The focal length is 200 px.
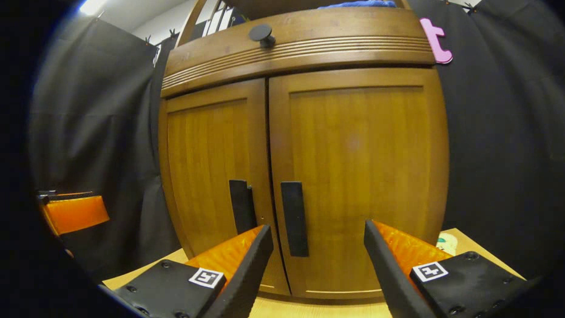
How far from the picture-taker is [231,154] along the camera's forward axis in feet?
1.185

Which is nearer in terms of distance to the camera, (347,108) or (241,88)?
(347,108)

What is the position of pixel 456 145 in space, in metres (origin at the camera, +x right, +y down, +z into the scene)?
(0.761, -0.046, 0.602)

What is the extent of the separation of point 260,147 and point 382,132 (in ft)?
0.695

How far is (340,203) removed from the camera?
31.7 cm

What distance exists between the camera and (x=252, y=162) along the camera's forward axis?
355mm

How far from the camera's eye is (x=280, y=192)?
0.346 meters

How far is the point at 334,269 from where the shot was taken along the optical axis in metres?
0.339

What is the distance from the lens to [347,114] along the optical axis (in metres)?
0.294

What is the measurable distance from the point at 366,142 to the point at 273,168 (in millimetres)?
167

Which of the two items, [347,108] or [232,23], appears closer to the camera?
[347,108]

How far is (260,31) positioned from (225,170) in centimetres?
30.1

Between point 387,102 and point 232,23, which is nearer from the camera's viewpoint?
point 387,102

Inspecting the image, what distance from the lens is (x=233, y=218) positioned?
14.99 inches

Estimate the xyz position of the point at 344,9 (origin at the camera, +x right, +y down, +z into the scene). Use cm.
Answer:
(11.1, -34.2, 26.6)

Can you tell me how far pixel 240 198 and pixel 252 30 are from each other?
0.350 metres

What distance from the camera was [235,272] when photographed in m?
0.087

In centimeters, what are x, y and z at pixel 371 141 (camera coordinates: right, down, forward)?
(14.2, -3.1, 28.7)

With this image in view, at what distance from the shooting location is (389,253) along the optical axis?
89 millimetres

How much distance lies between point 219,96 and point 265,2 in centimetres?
57.7

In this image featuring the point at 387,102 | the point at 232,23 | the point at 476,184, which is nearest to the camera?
the point at 387,102

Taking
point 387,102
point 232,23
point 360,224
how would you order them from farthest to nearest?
point 232,23 > point 360,224 > point 387,102

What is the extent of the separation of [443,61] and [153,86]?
1.595 metres
